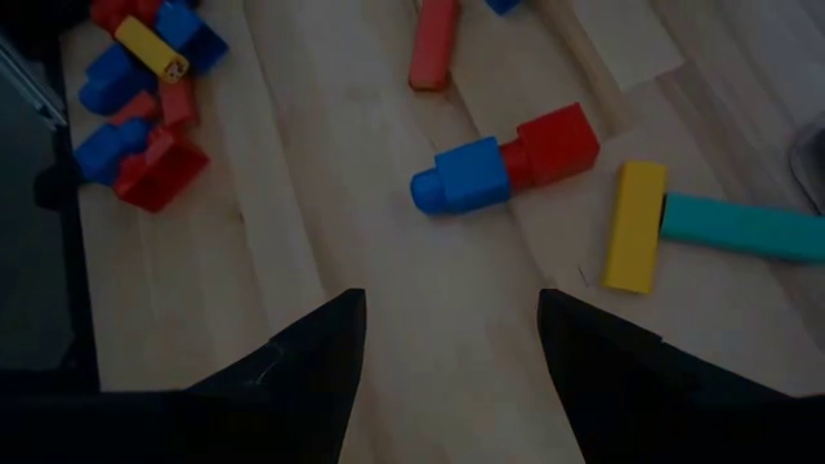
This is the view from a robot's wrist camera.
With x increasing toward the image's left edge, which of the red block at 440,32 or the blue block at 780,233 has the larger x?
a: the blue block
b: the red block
b: the red block
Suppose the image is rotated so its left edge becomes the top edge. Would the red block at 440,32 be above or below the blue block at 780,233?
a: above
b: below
a: above
